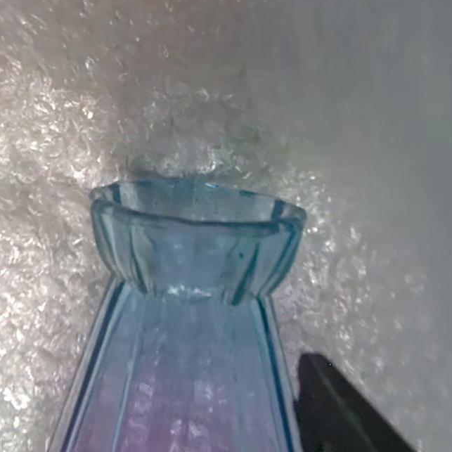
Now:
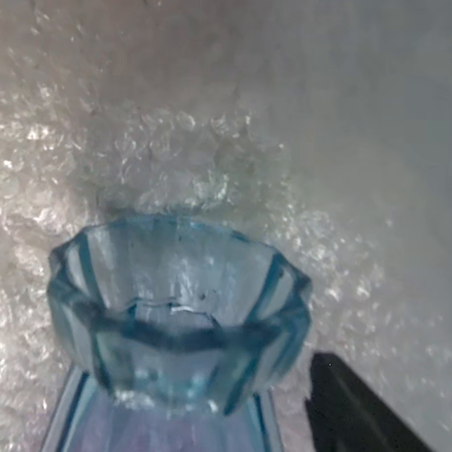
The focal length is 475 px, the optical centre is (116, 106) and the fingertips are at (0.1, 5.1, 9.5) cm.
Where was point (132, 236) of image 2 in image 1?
[156, 195]
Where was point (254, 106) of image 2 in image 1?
[258, 82]
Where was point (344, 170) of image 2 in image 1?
[332, 143]
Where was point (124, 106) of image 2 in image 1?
[151, 78]
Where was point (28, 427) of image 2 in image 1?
[61, 371]
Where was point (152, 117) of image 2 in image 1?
[174, 88]
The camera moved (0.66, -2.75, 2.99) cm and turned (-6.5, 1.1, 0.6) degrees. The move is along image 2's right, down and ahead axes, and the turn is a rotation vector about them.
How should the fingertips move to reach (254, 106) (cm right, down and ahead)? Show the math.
In image 1: (258, 82)
Lens distortion: small
Corrected for the turn = (258, 82) rotated by (6.5, -1.1, -0.6) degrees = (249, 26)
Parallax in y = 26 - 106 = -80 px
Pixels from centre = 26 - 106 = -80 px
Depth = (focal length × move down - pixels from centre × move ahead) / parallax = (475 × (-2.75) - (-80) × 2.99) / (-80) = (-1306.25 - (-239.2)) / (-80) = -1067.05 / (-80) = 13.3 cm
Right of the camera = (x - centre x) × depth / focal length = (254 - 116) × 13.3 / 475 = 3.9 cm
Down from the camera = (y - centre y) × depth / focal length = (106 - 106) × 13.3 / 475 = 0.0 cm
Offset = (right, down, depth) - fingertips = (3.9, 0.0, 13.3) - (0.1, 5.1, 9.5) = (3.8, -5.1, 3.8) cm
Between the fingers? no
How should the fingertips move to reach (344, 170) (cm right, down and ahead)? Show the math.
In image 1: (332, 143)
Lens distortion: small
Corrected for the turn = (332, 143) rotated by (6.5, -1.1, -0.6) degrees = (321, 87)
Parallax in y = 87 - 170 = -83 px
Pixels from centre = 87 - 106 = -19 px
Depth = (focal length × move down - pixels from centre × move ahead) / parallax = (475 × (-2.75) - (-19) × 2.99) / (-83) = (-1306.25 - (-56.81)) / (-83) = -1249.44 / (-83) = 15.1 cm
Right of the camera = (x - centre x) × depth / focal length = (344 - 116) × 15.1 / 475 = 7.2 cm
Down from the camera = (y - centre y) × depth / focal length = (170 - 106) × 15.1 / 475 = 2.0 cm
Offset = (right, down, depth) - fingertips = (7.2, 2.0, 15.1) - (0.1, 5.1, 9.5) = (7.1, -3.1, 5.6) cm
Between the fingers? no
